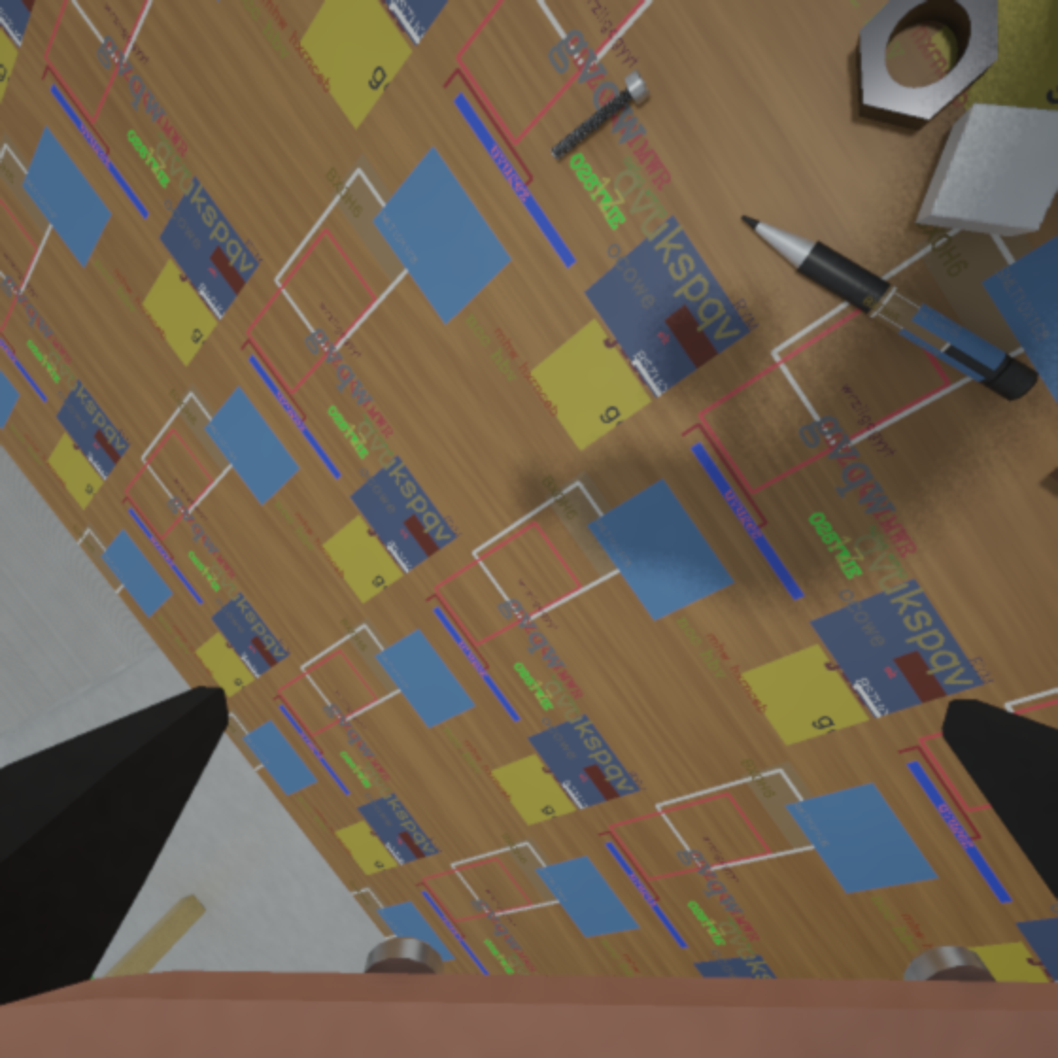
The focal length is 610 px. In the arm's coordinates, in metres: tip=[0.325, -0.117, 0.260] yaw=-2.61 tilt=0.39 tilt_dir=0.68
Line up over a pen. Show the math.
Pen: at (902, 312)
Going straight down, the gripper lands at: (720, 442)
Gap right in the picture ≈ 0.052 m
Gap up in the picture ≈ 0.052 m
Picture right, in the arm's axes = (cos(yaw), sin(yaw)) = (cos(-2.61), sin(-2.61)) = (-0.862, -0.507)
Picture up, in the arm's axes = (-sin(yaw), cos(yaw)) = (0.507, -0.862)
Move = gap right * picture right + gap up * picture up = 0.052 * (-0.862, -0.507) + 0.052 * (0.507, -0.862) = (-0.018, -0.071) m
New position = tip + move = (0.325, -0.117) + (-0.018, -0.071) = (0.307, -0.188) m
Length of the move = sqrt((-0.018)^2 + (-0.071)^2) = 0.073 m
Lined up to begin with (within 0.02 m)? 0.073 >= 0.02, so no
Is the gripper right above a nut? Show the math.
Nut: at (922, 102)
Going straight down, the gripper lands at: (720, 442)
Gap right in the picture ≈ 0.043 m
Gap up in the picture ≈ 0.109 m
Picture right, in the arm's axes = (cos(yaw), sin(yaw)) = (cos(-2.61), sin(-2.61)) = (-0.862, -0.507)
Picture up, in the arm's axes = (-sin(yaw), cos(yaw)) = (0.507, -0.862)
Move = gap right * picture right + gap up * picture up = 0.043 * (-0.862, -0.507) + 0.109 * (0.507, -0.862) = (0.018, -0.116) m
New position = tip + move = (0.325, -0.117) + (0.018, -0.116) = (0.343, -0.233) m
Length of the move = sqrt(0.018^2 + (-0.116)^2) = 0.117 m
Lined up (within 0.02 m)? 0.117 >= 0.02, so no
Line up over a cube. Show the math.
Cube: at (996, 172)
Going straight down, the gripper lands at: (720, 442)
Gap right in the picture ≈ 0.064 m
Gap up in the picture ≈ 0.089 m
Picture right, in the arm's axes = (cos(yaw), sin(yaw)) = (cos(-2.61), sin(-2.61)) = (-0.862, -0.507)
Picture up, in the arm's axes = (-sin(yaw), cos(yaw)) = (0.507, -0.862)
Move = gap right * picture right + gap up * picture up = 0.064 * (-0.862, -0.507) + 0.089 * (0.507, -0.862) = (-0.010, -0.109) m
New position = tip + move = (0.325, -0.117) + (-0.010, -0.109) = (0.315, -0.226) m
Length of the move = sqrt((-0.010)^2 + (-0.109)^2) = 0.109 m
Lined up to begin with (within 0.02 m)? 0.109 >= 0.02, so no
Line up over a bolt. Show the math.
Bolt: at (603, 114)
Going straight down, the gripper lands at: (720, 442)
Gap right in the picture ≈ -0.055 m
Gap up in the picture ≈ 0.114 m
Picture right, in the arm's axes = (cos(yaw), sin(yaw)) = (cos(-2.61), sin(-2.61)) = (-0.862, -0.507)
Picture up, in the arm's axes = (-sin(yaw), cos(yaw)) = (0.507, -0.862)
Move = gap right * picture right + gap up * picture up = -0.055 * (-0.862, -0.507) + 0.114 * (0.507, -0.862) = (0.105, -0.070) m
New position = tip + move = (0.325, -0.117) + (0.105, -0.070) = (0.430, -0.187) m
Length of the move = sqrt(0.105^2 + (-0.070)^2) = 0.126 m
Lined up to begin with (within 0.02 m)? 0.126 >= 0.02, so no
